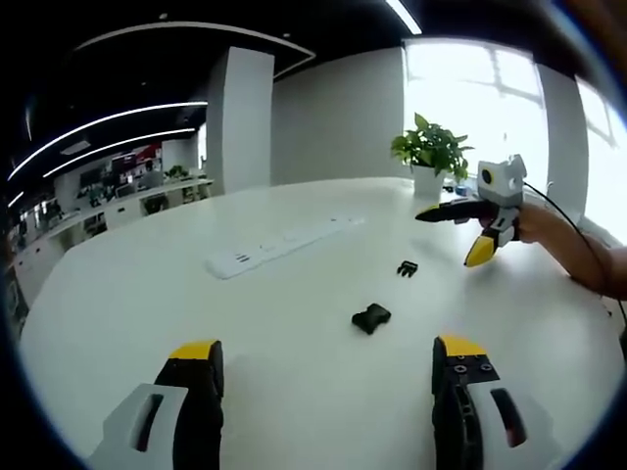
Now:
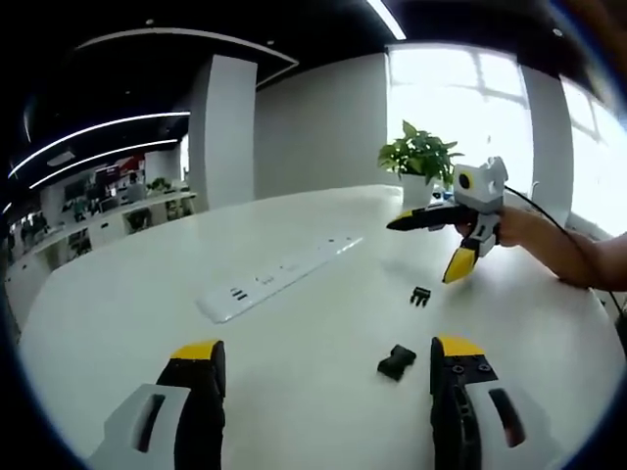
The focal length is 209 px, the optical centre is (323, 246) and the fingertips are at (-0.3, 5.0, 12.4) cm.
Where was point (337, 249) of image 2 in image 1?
[338, 226]
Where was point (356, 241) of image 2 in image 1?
[357, 222]
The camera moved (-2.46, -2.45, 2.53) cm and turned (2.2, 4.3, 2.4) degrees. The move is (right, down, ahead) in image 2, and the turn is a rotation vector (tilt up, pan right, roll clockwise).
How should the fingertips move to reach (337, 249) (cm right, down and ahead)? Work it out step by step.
In image 1: (338, 226)
Lens distortion: small
Without the rotation = (338, 226) rotated by (-2.2, -4.3, -2.4) degrees = (322, 234)
Shift in x = 322 - 337 = -15 px
Pixels from centre = 322 - 323 = -1 px
Depth = (focal length · move right - pixels from centre · move ahead) / shift = (209 · (-2.46) - (-1) · 2.53) / (-15) = (-514.14 - (-2.53)) / (-15) = -511.61 / (-15) = 34.1 cm
Right of the camera = (x - centre x) · depth / focal length = (337 - 323) · 34.1 / 209 = 2.3 cm
Down from the camera = (y - centre y) · depth / focal length = (249 - 246) · 34.1 / 209 = 0.5 cm
Offset = (right, down, depth) - fingertips = (2.3, 0.5, 34.1) - (-0.3, 5.0, 12.4) = (2.6, -4.5, 21.7) cm
Between the fingers? no
